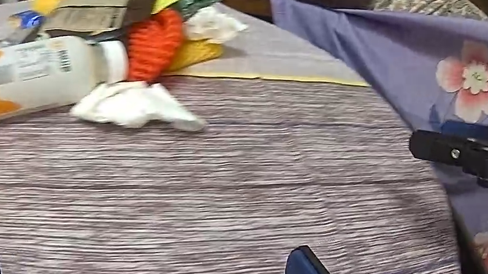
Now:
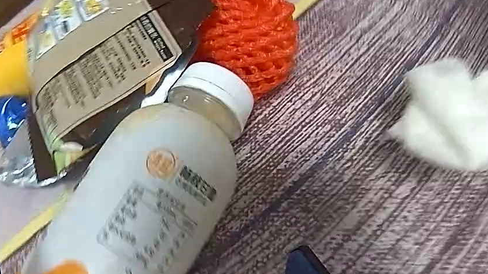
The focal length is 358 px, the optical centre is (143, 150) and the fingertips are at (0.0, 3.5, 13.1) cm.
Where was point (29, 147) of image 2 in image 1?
[30, 37]
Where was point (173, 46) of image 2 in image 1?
[116, 25]
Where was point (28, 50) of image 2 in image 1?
out of view
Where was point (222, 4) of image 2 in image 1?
[151, 25]
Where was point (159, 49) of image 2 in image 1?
[110, 22]
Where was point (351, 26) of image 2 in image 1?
[228, 94]
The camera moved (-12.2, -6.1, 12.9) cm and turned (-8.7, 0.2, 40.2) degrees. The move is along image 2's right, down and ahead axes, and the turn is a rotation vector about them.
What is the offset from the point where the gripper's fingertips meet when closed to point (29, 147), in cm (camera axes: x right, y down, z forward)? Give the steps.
Match in image 1: (30, 37)
Lens distortion: too large to triangulate
Depth by eye ≈ 21.6 cm
Right of the camera ≈ -7.1 cm
Down from the camera ≈ -0.2 cm
From the fingertips = (right, down, depth) - fingertips = (-7.1, -0.2, 21.6) - (0.0, 3.5, 13.1) = (-7.1, -3.7, 8.5) cm
Between the fingers? no
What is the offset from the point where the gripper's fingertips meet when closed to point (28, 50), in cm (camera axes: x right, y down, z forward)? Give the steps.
Match in image 1: out of view, so can't triangulate
Depth by eye ≈ 20.2 cm
Right of the camera ≈ -6.9 cm
Down from the camera ≈ -6.0 cm
From the fingertips = (right, down, depth) - fingertips = (-6.9, -6.0, 20.2) - (0.0, 3.5, 13.1) = (-6.9, -9.5, 7.1) cm
Between the fingers? no
